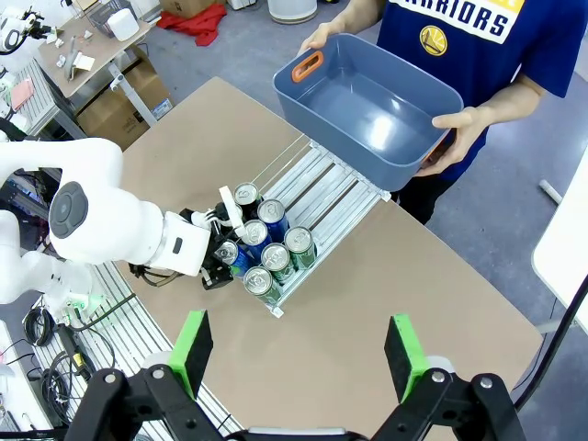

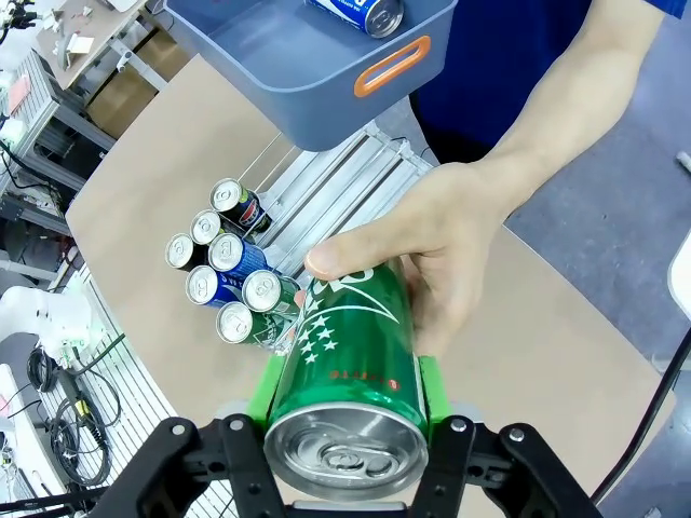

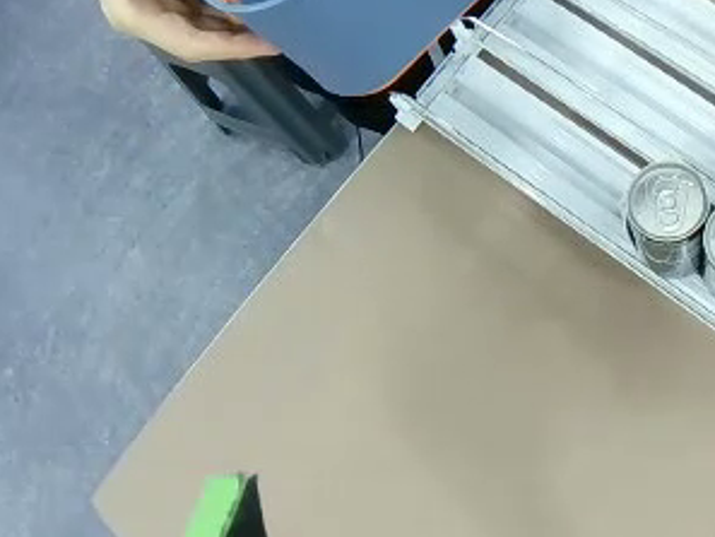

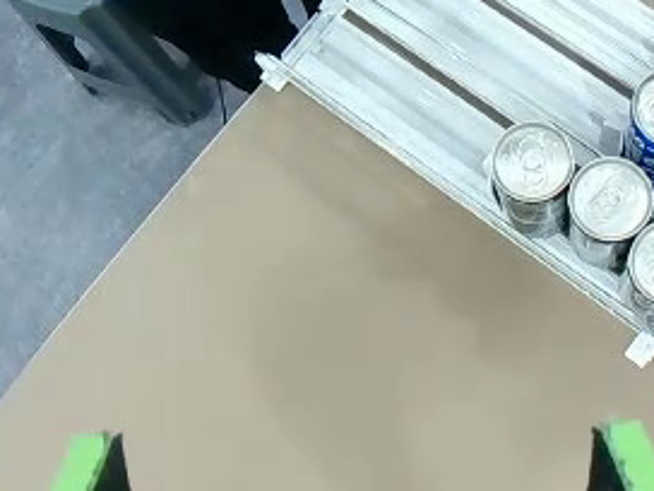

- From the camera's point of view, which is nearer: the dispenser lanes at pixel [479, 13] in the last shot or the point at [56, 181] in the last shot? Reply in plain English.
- I'd say the dispenser lanes at pixel [479, 13] in the last shot.
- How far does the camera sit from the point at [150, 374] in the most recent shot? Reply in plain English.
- About 0.684 m from the camera.
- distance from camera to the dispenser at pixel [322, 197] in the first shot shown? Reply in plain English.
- I'd say 0.775 m.
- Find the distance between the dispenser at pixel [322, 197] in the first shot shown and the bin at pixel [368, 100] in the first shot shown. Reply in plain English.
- Estimated: 0.260 m.
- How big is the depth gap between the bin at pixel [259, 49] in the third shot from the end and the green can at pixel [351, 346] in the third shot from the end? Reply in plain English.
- Around 0.271 m, I think.
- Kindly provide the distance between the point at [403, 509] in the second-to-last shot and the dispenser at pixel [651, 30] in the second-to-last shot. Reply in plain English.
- Best guess: 0.422 m.
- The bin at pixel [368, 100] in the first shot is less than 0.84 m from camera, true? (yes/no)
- Yes
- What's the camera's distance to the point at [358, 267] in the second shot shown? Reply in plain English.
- That's 0.173 m.
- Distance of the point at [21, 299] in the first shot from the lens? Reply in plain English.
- Close to 1.725 m.
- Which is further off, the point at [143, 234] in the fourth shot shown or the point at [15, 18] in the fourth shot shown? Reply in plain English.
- The point at [15, 18] in the fourth shot shown is the farther one.
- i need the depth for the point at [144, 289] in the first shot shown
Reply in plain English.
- Estimated at 0.756 m.
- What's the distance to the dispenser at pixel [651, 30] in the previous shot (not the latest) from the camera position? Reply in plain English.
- About 0.642 m from the camera.
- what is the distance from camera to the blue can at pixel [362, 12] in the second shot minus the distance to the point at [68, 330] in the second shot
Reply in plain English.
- Estimated -0.469 m.
